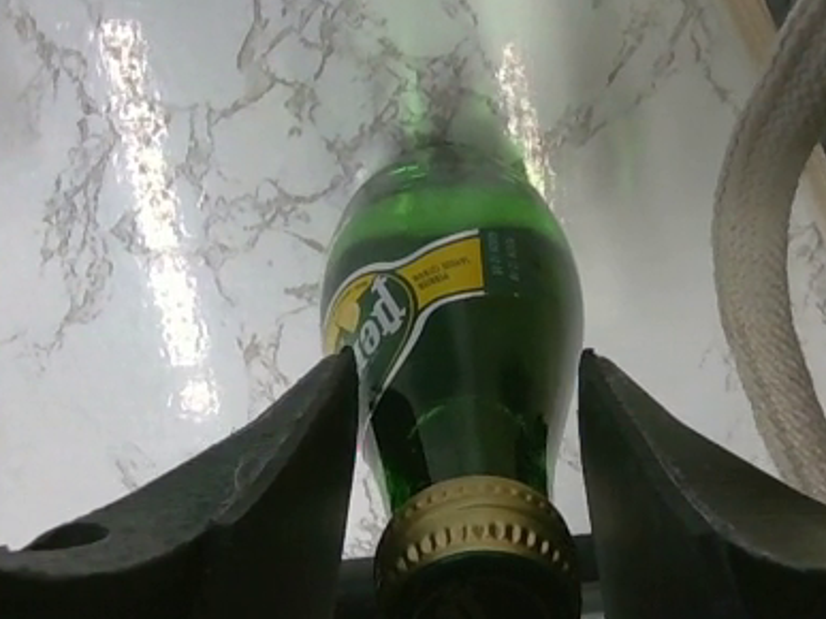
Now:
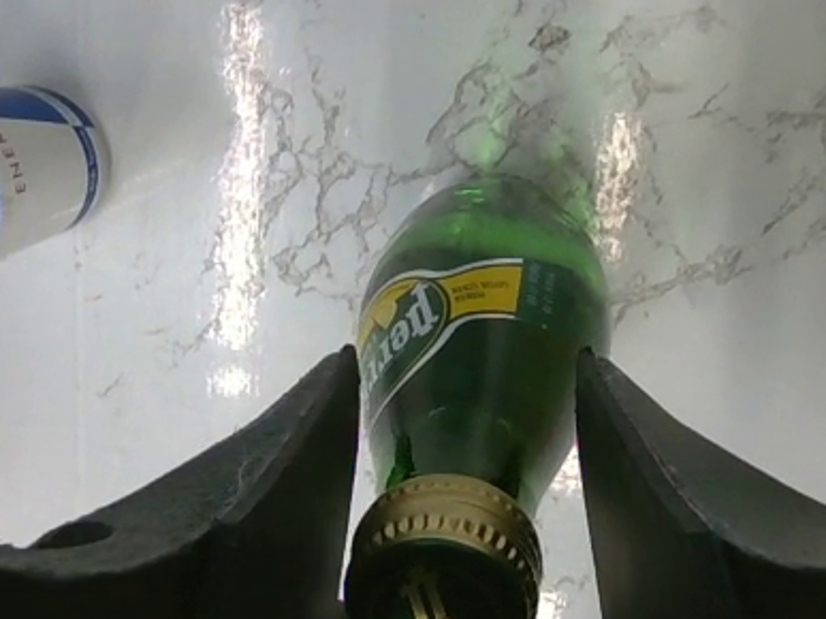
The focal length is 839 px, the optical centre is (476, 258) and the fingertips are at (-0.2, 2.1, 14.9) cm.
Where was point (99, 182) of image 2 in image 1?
out of view
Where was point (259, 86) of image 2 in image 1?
[43, 50]
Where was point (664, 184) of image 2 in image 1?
[496, 56]
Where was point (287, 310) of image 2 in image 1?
[143, 282]
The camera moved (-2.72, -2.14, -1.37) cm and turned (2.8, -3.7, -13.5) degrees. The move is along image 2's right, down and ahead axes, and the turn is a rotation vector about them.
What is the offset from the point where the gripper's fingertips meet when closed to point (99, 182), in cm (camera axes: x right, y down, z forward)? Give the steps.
Match in image 1: out of view, so can't triangulate
Estimated depth ≈ 28.8 cm
Right of the camera ≈ -13.1 cm
Down from the camera ≈ -2.6 cm
From the fingertips = (right, down, depth) - fingertips = (-13.1, -2.6, 28.8) - (-0.2, 2.1, 14.9) = (-12.9, -4.7, 13.9) cm
Would the fingertips close on that exact spot? no
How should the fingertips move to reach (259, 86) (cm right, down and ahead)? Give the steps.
Match in image 1: (43, 50)
Lens distortion: small
Without the rotation = (43, 50) rotated by (-2.8, 3.7, 13.5) degrees = (167, 13)
Disparity in x = 167 - 259 = -92 px
Pixels from centre = 167 - 476 = -309 px
Depth = (focal length * move right - pixels from centre * move ahead) / disparity = (839 * (-2.72) - (-309) * (-1.37)) / (-92) = (-2282.08 - 423.33) / (-92) = -2705.41 / (-92) = 29.4 cm
Right of the camera = (x - centre x) * depth / focal length = (259 - 476) * 29.4 / 839 = -7.6 cm
Down from the camera = (y - centre y) * depth / focal length = (86 - 258) * 29.4 / 839 = -6.0 cm
From the fingertips = (right, down, depth) - fingertips = (-7.6, -6.0, 29.4) - (-0.2, 2.1, 14.9) = (-7.4, -8.1, 14.5) cm
Would the fingertips close on that exact spot? no
